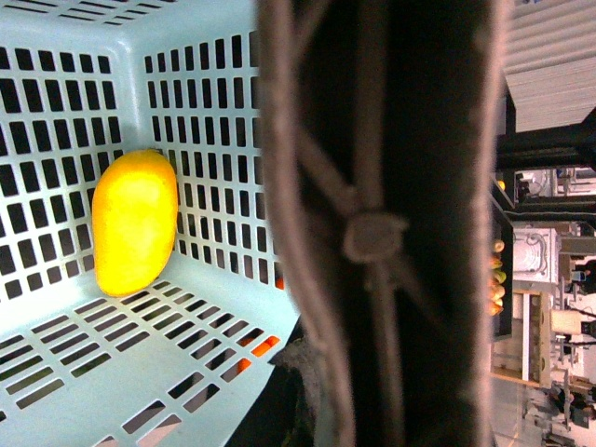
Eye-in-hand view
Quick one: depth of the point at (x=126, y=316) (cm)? 29.5 cm
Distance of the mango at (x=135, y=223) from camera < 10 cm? no
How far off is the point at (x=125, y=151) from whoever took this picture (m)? 0.293 m
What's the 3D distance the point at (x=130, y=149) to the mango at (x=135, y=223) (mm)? 61 mm
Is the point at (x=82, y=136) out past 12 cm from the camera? yes
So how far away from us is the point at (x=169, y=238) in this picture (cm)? 30.8 cm
